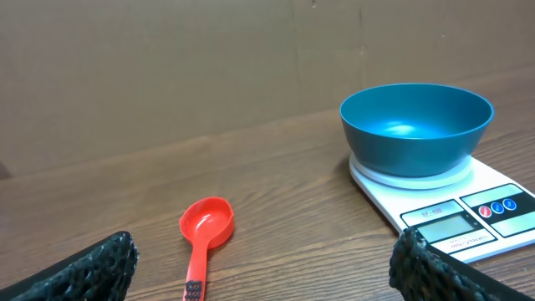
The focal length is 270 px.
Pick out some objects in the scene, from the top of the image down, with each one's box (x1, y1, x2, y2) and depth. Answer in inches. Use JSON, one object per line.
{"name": "blue bowl", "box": [340, 83, 494, 176], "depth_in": 15.7}
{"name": "white digital kitchen scale", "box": [349, 155, 535, 263], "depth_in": 11.0}
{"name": "red spoon", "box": [180, 197, 234, 301], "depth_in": 13.4}

